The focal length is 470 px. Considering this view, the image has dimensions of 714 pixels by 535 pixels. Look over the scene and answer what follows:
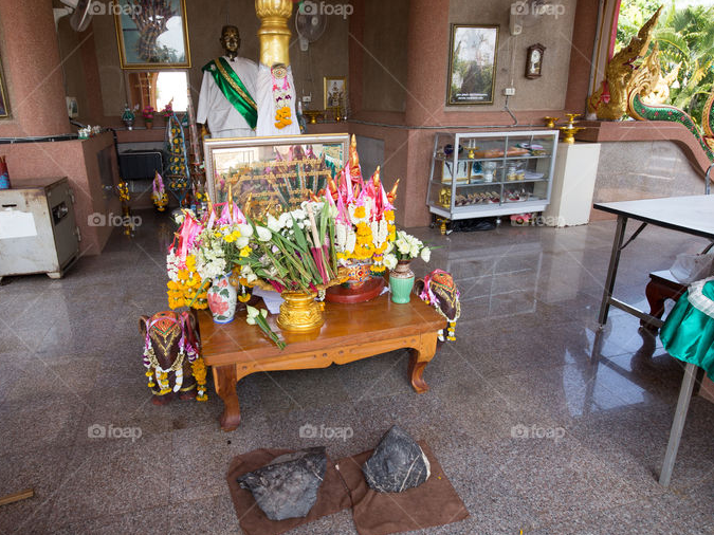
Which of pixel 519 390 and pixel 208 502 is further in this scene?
pixel 519 390

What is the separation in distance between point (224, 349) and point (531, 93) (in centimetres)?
639

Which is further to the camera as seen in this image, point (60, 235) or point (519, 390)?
point (60, 235)

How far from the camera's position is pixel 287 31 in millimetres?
3621

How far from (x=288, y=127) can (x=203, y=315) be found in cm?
214

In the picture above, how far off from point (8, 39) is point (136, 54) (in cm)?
308

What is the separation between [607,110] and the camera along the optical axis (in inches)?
268

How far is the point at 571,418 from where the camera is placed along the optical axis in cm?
279

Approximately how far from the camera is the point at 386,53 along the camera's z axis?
23.8ft

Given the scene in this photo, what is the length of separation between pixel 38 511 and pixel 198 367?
0.99 metres

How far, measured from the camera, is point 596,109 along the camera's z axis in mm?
6945

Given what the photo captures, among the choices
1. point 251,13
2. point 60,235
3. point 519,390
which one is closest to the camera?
point 519,390

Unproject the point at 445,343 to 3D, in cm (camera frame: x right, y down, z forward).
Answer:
(62, 54, 351)

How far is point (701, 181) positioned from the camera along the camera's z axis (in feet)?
24.8

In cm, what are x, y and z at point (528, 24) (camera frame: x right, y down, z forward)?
(234, -337, 660)

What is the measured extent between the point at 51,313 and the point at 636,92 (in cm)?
750

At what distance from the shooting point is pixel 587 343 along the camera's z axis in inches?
142

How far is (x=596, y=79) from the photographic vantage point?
7.08m

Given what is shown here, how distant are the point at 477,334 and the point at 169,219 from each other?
4.92 metres

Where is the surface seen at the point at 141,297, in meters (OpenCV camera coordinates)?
(-1.95, 0.27, 4.03)

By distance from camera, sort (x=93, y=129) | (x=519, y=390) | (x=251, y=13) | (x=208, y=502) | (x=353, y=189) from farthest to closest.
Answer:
1. (x=251, y=13)
2. (x=93, y=129)
3. (x=519, y=390)
4. (x=353, y=189)
5. (x=208, y=502)

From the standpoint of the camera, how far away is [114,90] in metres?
7.06

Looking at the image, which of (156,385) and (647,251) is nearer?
(156,385)
